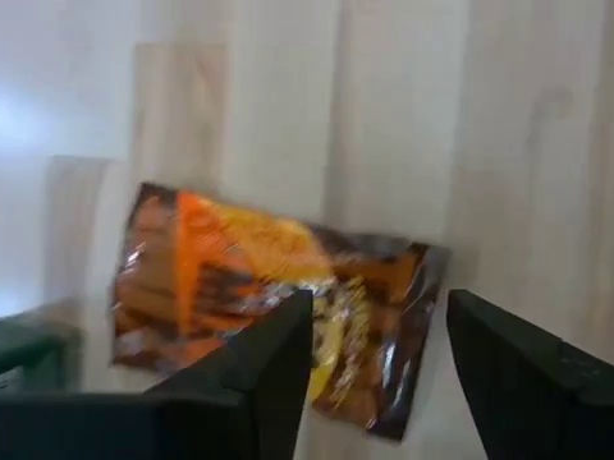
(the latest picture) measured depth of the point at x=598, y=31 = 13.0 cm
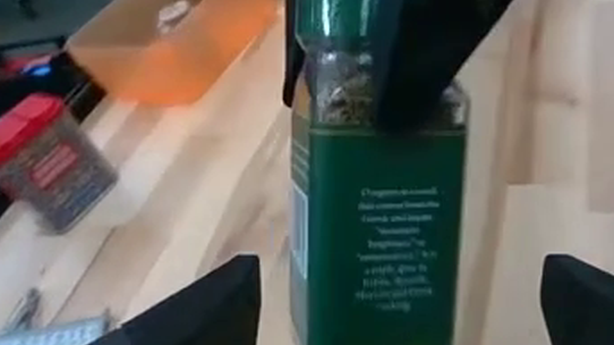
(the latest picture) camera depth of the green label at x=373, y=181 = 14.8 cm
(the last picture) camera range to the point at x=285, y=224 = 38.1 cm
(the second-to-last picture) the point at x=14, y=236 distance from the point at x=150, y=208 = 8.4 cm
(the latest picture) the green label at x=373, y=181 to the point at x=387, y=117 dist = 1.7 cm
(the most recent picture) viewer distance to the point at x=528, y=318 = 27.6 cm
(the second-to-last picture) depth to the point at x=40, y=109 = 19.6 cm
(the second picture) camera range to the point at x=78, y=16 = 357.0 cm
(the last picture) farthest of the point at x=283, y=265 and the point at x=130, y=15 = the point at x=130, y=15
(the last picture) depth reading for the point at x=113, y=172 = 47.9 cm
